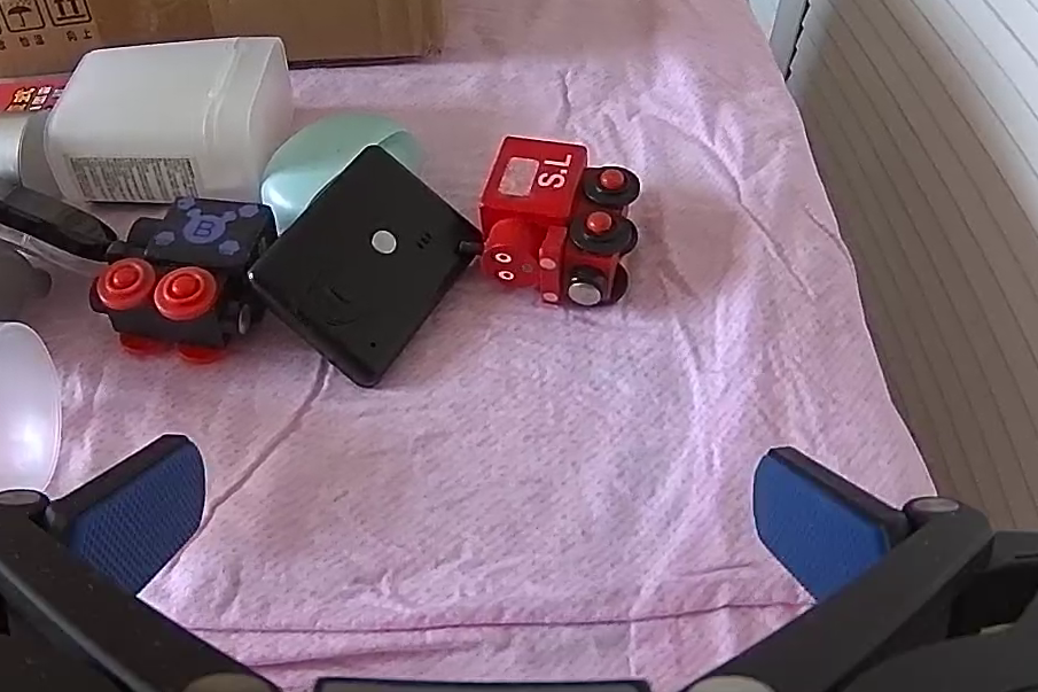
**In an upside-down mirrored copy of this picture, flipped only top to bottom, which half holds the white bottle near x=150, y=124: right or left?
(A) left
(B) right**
A

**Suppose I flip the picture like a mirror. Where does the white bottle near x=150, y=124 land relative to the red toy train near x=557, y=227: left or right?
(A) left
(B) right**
B

